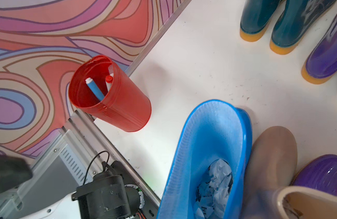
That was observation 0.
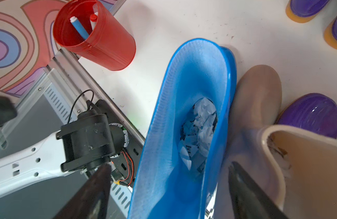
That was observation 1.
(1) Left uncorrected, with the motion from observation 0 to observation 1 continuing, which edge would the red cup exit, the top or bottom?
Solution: Top
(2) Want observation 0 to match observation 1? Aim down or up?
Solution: Down
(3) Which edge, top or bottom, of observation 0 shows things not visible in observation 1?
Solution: Top
